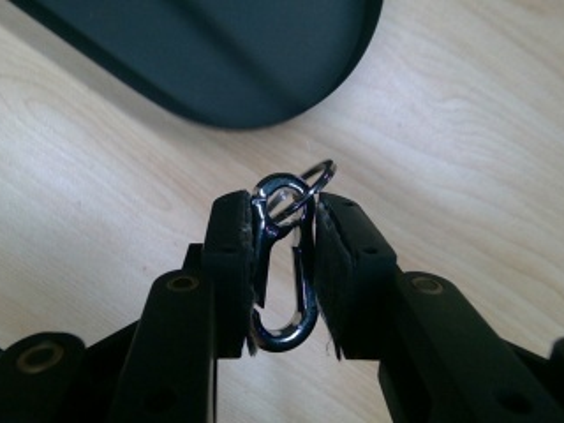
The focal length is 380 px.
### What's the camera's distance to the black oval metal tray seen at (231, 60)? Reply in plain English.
Seen from the camera, the black oval metal tray seen at (231, 60) lies at a depth of 22.1 cm.

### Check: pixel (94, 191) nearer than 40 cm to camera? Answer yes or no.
yes

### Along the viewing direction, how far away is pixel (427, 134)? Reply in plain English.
The estimated depth of pixel (427, 134) from the camera is 24.4 cm.

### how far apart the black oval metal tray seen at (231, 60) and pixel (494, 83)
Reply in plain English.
Going straight from the black oval metal tray seen at (231, 60) to pixel (494, 83) covers 16.2 cm.

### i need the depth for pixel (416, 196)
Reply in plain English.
The distance from the camera to pixel (416, 196) is 24.8 cm.

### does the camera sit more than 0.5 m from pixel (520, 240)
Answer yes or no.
no

